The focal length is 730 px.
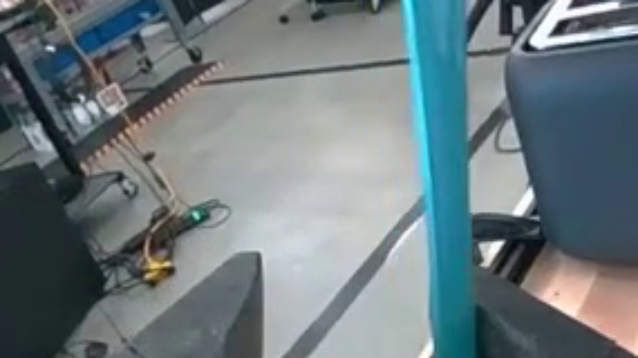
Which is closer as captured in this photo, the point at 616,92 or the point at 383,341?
the point at 616,92

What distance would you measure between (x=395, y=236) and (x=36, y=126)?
2.628 metres

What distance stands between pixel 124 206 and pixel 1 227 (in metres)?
0.996

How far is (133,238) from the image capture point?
2.886 m

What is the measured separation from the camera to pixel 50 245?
7.982ft

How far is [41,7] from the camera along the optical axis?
301.9 cm

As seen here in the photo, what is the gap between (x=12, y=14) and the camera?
9.558 feet

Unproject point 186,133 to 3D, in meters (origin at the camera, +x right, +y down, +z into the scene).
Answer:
(-0.709, -0.246, 3.836)

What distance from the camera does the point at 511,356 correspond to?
0.078 metres

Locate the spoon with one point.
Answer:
[421,39]

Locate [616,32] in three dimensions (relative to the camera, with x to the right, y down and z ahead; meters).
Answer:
(0.185, -0.092, 0.459)

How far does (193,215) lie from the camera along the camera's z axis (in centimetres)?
286.7

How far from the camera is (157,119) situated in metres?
4.208

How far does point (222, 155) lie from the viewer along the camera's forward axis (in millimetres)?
3367

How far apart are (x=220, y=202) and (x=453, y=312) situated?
113.63 inches

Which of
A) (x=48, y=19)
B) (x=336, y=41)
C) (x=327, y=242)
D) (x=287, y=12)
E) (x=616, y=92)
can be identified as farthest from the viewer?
(x=287, y=12)

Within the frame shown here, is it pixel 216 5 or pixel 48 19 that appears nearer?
pixel 48 19

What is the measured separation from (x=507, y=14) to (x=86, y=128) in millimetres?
2212
